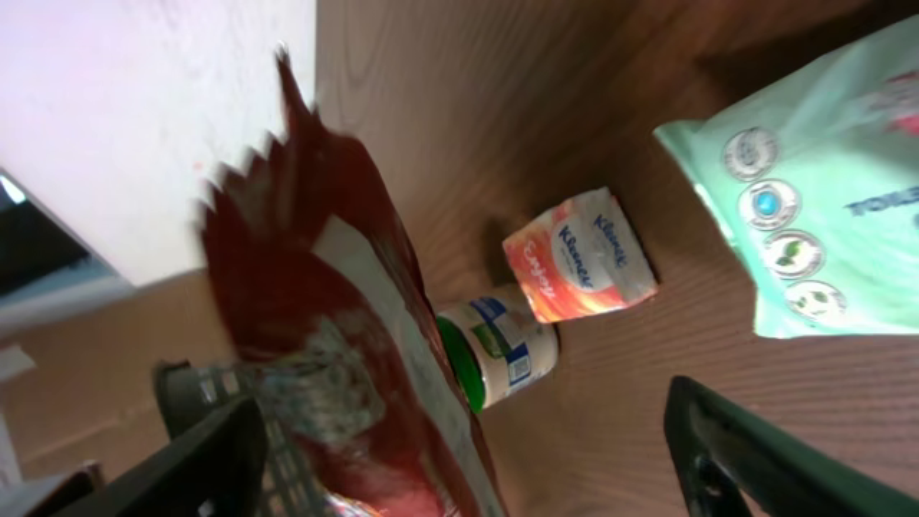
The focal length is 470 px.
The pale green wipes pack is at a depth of 12 centimetres.
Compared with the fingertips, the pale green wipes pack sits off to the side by 9 centimetres right.
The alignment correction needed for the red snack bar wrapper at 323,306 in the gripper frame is 1 centimetre left and 4 centimetres up.
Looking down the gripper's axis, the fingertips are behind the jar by 15 centimetres.
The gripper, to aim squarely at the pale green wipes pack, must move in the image up.
